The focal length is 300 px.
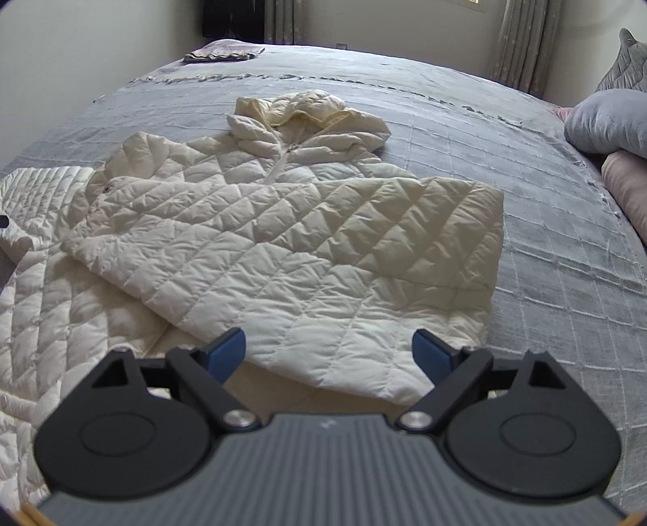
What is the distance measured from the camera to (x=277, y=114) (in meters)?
0.434

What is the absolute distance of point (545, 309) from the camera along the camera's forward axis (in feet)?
0.820

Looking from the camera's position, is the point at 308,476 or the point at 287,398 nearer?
the point at 308,476

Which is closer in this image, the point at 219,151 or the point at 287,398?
the point at 287,398

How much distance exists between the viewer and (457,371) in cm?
7.6

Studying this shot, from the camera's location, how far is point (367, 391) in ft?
0.528

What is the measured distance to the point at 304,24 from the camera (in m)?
1.801

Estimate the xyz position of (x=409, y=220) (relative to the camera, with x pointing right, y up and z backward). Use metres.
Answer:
(0.069, 0.035, -0.244)

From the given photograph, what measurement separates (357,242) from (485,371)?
159 millimetres

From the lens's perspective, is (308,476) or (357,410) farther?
(357,410)

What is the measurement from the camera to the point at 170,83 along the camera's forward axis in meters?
0.746

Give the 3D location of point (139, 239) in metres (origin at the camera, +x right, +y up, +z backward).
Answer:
(-0.157, 0.019, -0.216)

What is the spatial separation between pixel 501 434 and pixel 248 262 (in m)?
0.190

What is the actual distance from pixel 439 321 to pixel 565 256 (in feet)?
0.877

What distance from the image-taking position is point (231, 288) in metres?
0.193

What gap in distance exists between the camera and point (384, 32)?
1768 millimetres

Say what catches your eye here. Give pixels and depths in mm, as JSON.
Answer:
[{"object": "grey bedspread", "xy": [566, 250], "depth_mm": 313}]

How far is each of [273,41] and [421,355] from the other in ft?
8.271
